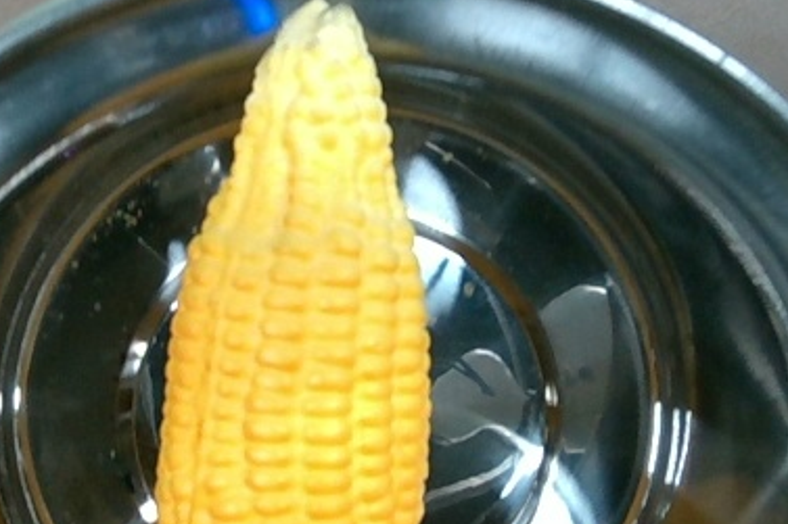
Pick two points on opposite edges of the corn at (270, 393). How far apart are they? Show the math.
Physical size ≈ 4.0 cm
Opposite edges: (169, 390), (430, 399)
Size in pixels = √((430 − 169)² + (399 − 390)²) = 261 px
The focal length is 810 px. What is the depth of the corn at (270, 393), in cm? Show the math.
Distance from the camera = focal length × physical size / size in pixels = 810 × 4.0 / 261 = 12.4 cm
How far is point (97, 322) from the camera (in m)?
0.235
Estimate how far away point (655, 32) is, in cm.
13.3
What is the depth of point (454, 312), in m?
0.275
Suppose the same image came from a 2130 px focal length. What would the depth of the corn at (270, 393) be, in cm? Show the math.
Distance from the camera = focal length × physical size / size in pixels = 2130 × 4.0 / 261 = 32.6 cm
